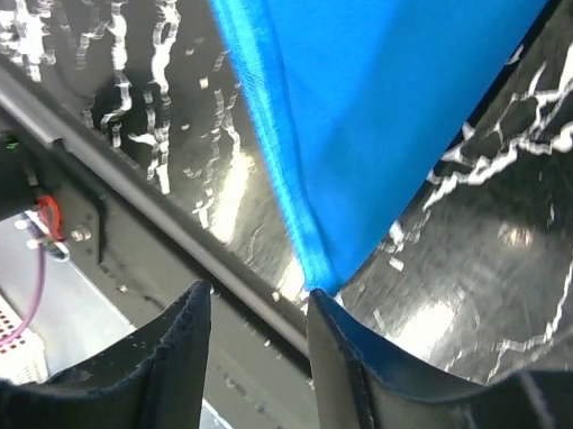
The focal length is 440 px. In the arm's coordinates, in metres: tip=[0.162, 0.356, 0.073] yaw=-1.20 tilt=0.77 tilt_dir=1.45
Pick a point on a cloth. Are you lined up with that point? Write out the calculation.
Cloth: at (363, 62)
Spot straight below the gripper: (330, 240)
Error right in the picture ≈ 0.004 m
Error up in the picture ≈ 0.068 m
Picture right, in the arm's axes = (cos(yaw), sin(yaw)) = (cos(-1.20), sin(-1.20)) = (0.362, -0.932)
Picture up, in the arm's axes = (-sin(yaw), cos(yaw)) = (0.932, 0.362)
Move = error right × picture right + error up × picture up = 0.004 × (0.362, -0.932) + 0.068 × (0.932, 0.362) = (0.065, 0.021) m
New position = tip + move = (0.162, 0.356) + (0.065, 0.021) = (0.227, 0.377) m
Distance to move = √(0.065² + 0.021²) = 0.068 m
Lined up (within 0.02 m)? 0.068 ≥ 0.02, so no
